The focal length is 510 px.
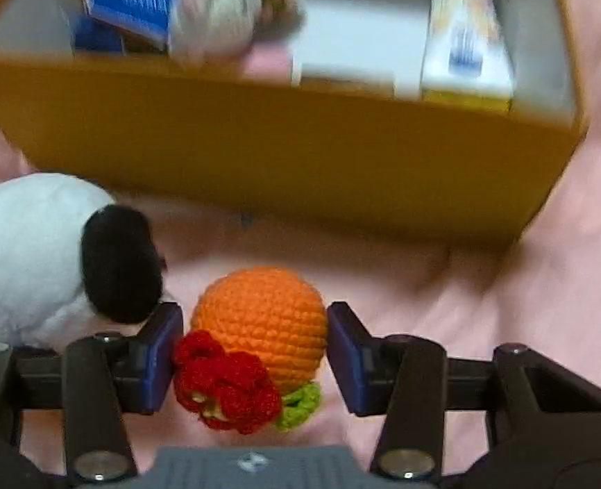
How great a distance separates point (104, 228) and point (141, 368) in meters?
0.063

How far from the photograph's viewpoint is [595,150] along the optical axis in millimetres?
238

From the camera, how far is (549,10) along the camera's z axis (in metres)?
0.215

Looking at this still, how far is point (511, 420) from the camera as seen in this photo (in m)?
0.069

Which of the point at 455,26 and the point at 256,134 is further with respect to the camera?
the point at 455,26

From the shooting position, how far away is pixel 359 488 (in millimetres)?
54

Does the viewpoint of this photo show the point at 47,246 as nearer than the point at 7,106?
Yes

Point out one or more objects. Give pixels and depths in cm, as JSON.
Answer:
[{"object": "open yellow box", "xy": [265, 147], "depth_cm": 22.6}, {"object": "orange crochet ball", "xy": [261, 317], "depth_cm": 13.1}, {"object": "blue carton", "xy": [130, 1], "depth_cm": 28.6}, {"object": "yellow-white packet", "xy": [466, 43], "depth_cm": 29.5}]

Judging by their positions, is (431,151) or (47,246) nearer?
(47,246)

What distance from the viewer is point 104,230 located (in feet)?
0.471

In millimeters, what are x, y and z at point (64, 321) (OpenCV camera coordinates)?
(-70, 24, 144)

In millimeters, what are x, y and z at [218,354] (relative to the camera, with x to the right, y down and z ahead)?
(-19, 27, 122)

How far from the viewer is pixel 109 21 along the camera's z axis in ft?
0.927

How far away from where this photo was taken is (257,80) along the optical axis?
187 millimetres

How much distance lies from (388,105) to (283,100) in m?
0.041

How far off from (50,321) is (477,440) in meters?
0.168

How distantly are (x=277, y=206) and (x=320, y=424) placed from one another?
0.115 m

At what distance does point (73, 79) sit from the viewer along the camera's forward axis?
20.5cm
